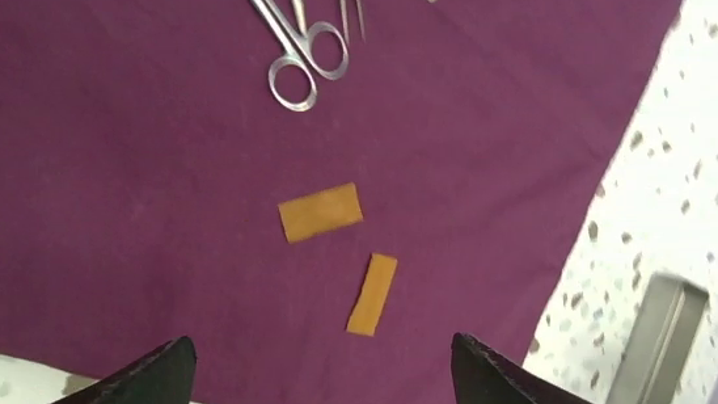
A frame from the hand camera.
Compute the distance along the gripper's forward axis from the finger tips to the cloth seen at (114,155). 0.134m.
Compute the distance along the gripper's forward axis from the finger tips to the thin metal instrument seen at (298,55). 0.210m.
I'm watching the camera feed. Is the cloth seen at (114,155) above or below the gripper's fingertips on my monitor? Above.
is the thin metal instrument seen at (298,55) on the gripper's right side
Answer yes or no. No.
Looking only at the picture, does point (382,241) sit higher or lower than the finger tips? Higher.
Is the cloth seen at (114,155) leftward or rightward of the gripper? Left.
